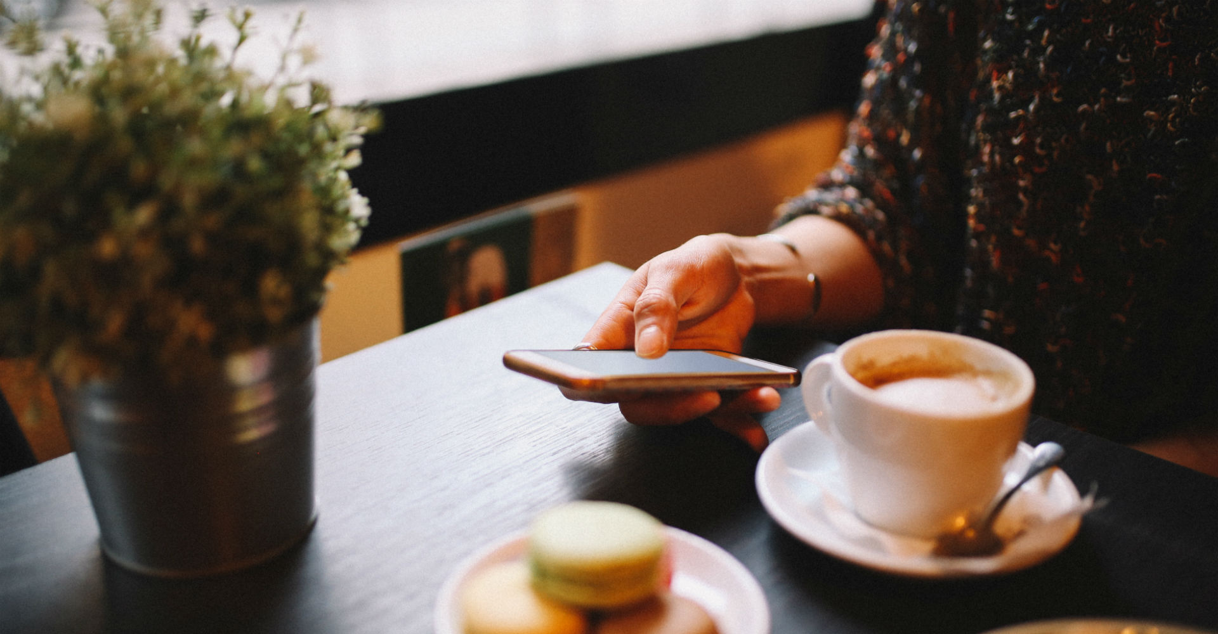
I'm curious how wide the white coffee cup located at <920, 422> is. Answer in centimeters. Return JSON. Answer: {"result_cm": 9.2}
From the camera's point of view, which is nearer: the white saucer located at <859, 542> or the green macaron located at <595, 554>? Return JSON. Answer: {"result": "green macaron"}
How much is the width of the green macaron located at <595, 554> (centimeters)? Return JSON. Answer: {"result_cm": 4.7}
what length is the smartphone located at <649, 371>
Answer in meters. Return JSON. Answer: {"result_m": 0.141}
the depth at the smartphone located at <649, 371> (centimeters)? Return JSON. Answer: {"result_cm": 53.0}
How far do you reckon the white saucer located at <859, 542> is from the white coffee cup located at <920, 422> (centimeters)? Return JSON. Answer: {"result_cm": 6.3}
